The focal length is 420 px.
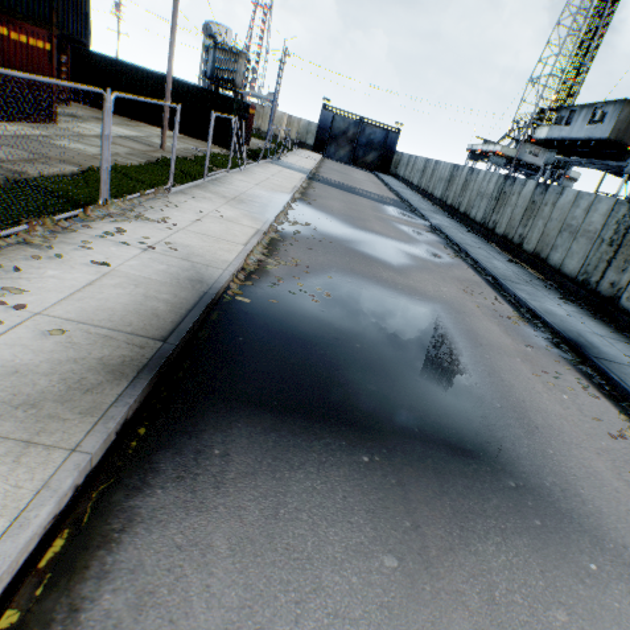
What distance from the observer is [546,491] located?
172 inches

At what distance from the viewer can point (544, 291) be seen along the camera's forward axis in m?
13.9

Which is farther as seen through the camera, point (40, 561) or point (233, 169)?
point (233, 169)

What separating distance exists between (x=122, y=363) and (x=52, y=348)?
67 cm

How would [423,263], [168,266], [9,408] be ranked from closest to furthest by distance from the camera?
[9,408]
[168,266]
[423,263]

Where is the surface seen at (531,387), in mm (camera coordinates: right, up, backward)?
(3720, -1251, -6847)

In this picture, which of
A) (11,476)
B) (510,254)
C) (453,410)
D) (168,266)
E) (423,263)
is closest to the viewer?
(11,476)

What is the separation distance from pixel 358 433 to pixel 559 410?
12.6 feet

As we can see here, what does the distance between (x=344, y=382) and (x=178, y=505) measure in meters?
2.74

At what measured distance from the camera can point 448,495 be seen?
13.1 ft

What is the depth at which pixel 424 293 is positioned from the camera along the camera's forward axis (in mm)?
10451

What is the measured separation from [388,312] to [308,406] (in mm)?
4130

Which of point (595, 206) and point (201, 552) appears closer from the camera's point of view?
point (201, 552)

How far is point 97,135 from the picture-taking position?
18402 mm

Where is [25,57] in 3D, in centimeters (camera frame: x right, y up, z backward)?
(-957, 855, -1574)

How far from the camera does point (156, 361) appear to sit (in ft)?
15.2

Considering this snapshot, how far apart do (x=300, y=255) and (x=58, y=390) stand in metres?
7.38

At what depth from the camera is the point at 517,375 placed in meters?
7.16

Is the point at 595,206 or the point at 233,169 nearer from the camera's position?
the point at 595,206

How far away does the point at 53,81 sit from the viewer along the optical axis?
664 centimetres

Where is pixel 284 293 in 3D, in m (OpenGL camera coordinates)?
(-0.53, 0.37, -7.98)

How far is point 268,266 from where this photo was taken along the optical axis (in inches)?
364

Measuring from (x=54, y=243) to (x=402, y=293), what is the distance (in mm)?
6757
